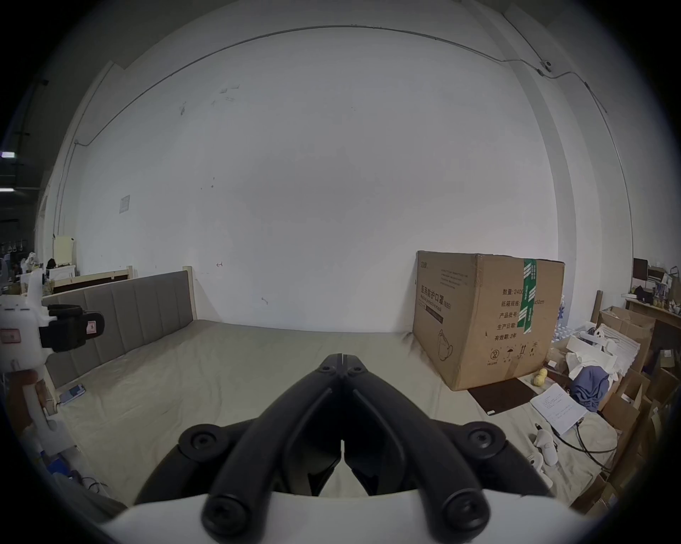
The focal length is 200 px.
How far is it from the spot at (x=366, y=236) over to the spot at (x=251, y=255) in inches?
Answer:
I get 28.1 inches.
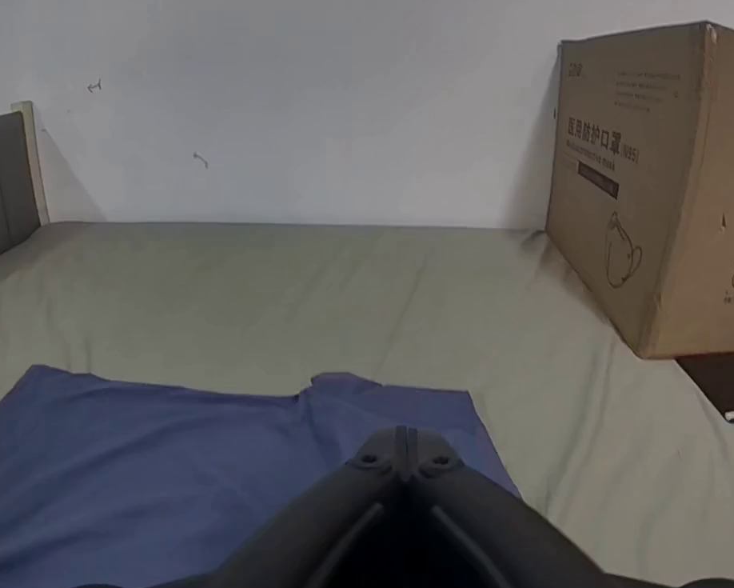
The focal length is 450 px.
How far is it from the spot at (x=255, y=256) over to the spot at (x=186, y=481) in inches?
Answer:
I get 24.2 inches.
